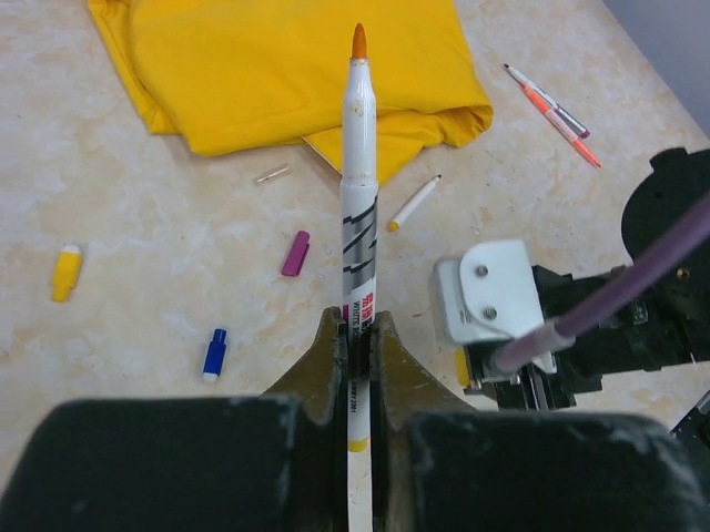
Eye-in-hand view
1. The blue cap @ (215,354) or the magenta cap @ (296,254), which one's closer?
the blue cap
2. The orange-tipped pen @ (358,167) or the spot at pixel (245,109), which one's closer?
the orange-tipped pen @ (358,167)
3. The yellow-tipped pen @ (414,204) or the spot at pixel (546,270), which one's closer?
the spot at pixel (546,270)
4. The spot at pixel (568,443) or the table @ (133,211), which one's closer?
the spot at pixel (568,443)
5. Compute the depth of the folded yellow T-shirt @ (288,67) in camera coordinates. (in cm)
37.2 cm
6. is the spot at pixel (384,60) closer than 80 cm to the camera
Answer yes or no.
yes
